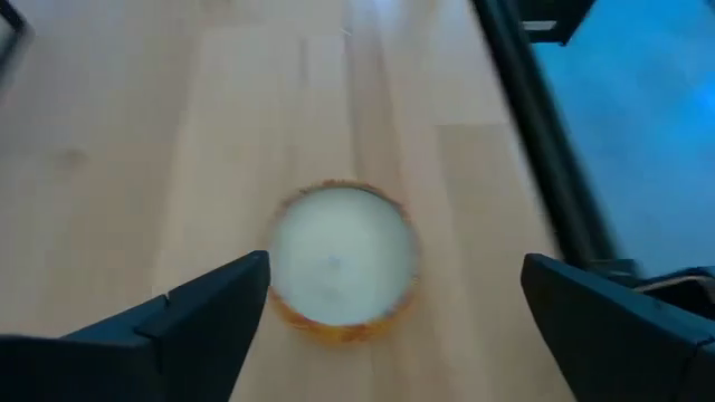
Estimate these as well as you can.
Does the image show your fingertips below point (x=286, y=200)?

yes

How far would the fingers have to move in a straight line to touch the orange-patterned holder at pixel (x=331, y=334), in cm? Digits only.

3.8

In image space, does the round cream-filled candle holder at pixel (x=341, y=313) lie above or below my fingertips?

below

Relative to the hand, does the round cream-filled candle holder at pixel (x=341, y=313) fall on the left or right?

left

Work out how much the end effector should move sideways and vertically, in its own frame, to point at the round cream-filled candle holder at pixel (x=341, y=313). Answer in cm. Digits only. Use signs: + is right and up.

[-1.7, -2.3]

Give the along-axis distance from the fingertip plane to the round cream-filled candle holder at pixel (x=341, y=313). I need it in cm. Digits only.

0.9

